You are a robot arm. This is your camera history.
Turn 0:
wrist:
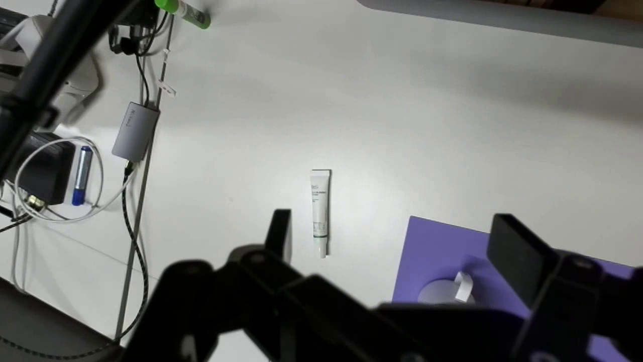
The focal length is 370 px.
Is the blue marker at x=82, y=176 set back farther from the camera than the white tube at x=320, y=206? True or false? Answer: True.
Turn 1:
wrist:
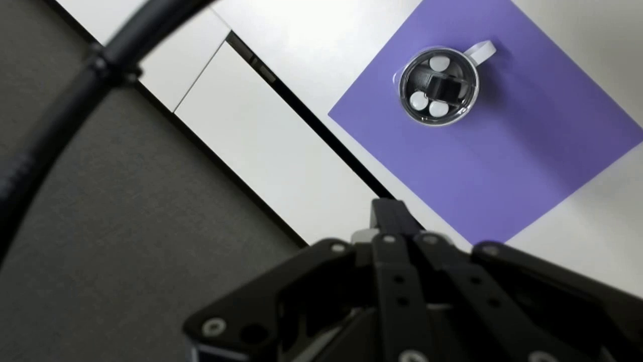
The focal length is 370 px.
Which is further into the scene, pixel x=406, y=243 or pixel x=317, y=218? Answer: Pixel x=317, y=218.
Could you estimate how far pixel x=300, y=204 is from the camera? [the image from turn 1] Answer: 62.4 cm.
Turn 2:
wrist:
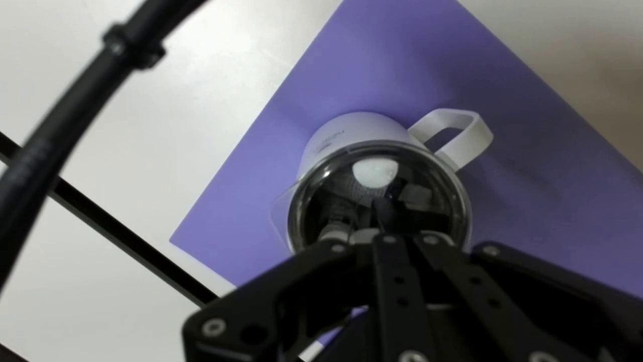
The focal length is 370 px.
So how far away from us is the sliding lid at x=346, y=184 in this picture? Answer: 17.9 cm.
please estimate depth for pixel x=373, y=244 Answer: 12.6 cm.
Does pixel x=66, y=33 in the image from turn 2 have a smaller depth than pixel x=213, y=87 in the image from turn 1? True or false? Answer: True.
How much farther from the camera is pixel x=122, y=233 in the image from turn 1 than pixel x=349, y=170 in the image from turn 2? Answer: 27.8 cm.
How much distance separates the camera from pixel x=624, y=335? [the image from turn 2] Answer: 8.7 cm.
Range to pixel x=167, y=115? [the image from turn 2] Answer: 25.9 cm.
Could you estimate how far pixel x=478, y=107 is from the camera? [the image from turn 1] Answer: 49.7 cm.
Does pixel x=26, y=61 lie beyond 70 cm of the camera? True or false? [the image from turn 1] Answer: False.
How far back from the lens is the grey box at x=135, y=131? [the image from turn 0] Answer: 68.5 cm.
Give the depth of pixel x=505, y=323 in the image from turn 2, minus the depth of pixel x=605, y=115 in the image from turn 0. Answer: -39.4 cm.
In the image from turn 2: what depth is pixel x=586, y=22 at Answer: 22.9 cm.
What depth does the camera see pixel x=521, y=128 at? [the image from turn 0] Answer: 50.6 cm.
